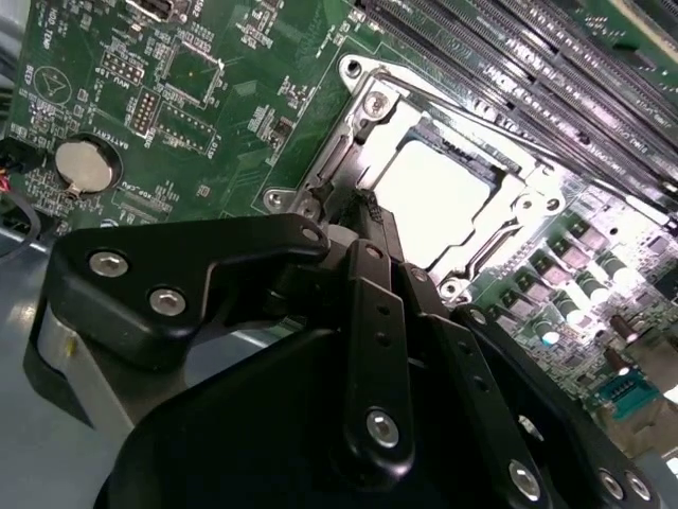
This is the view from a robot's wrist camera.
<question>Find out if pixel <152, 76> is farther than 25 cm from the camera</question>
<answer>No.</answer>
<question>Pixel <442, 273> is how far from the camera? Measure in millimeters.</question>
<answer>It's 177 mm away.</answer>
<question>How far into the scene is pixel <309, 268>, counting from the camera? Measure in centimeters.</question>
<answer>The depth is 10.9 cm.</answer>
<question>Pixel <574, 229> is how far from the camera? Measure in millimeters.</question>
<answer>Approximately 173 mm.</answer>
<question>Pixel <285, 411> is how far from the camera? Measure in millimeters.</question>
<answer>The camera is 69 mm from pixel <285, 411>.</answer>
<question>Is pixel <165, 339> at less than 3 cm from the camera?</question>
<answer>No.</answer>
